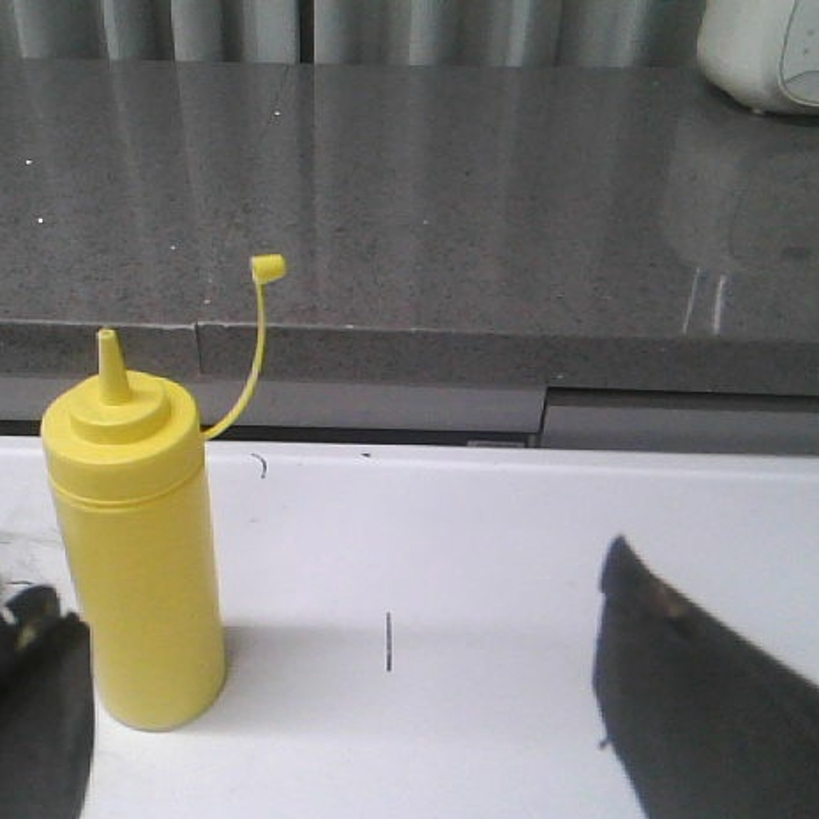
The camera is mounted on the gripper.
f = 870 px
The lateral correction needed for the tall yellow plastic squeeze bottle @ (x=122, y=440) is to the left.
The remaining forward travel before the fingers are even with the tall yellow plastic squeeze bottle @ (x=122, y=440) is 8 inches.
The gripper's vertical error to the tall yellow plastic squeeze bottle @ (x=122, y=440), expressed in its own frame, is 2 inches down.
